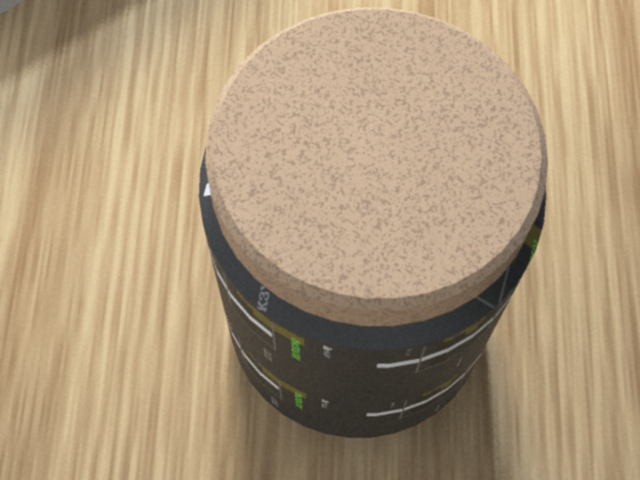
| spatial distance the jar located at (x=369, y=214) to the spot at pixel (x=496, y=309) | 0.043 metres |
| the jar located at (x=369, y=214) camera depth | 0.225 metres |
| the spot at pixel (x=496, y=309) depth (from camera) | 0.243 metres |
